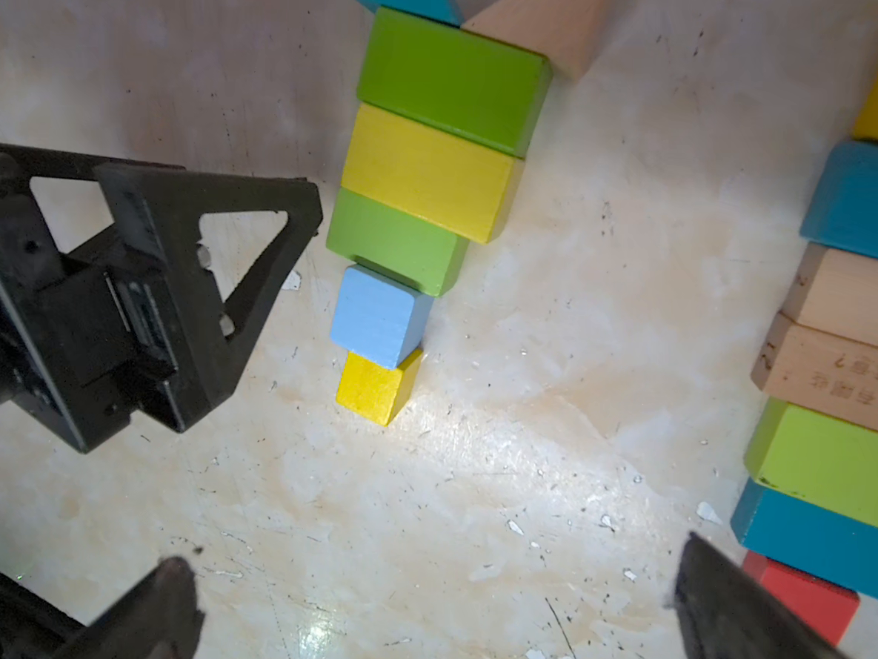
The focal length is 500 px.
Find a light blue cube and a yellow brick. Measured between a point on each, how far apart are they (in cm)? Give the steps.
Light blue cube: pixel (378, 314), depth ≈ 19.2 cm
Yellow brick: pixel (429, 172), depth ≈ 17.8 cm
Difference in the image plane ≈ 5.2 cm
Depth difference = 19.2 - 17.8 = 1.4 cm
Straight-line distance = √(difference in the image plane² + depth difference²) = √(5.2² + 1.4²) = 5.4 cm
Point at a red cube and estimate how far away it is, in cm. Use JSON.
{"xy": [820, 601], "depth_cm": 17.7}
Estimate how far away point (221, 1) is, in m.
0.22
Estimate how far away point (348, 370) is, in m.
0.20
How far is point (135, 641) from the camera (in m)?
0.07
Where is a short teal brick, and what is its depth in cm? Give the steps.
Position in the image: (820, 544)
Opposite edges: (812, 575), (835, 514)
Size in the image = √((835 - 812)² + (575 - 514)²) = 65 px
Real size ≈ 2.3 cm
Depth = focal length · real size / size in the image = 500 · 2.3 / 65 = 17.7 cm
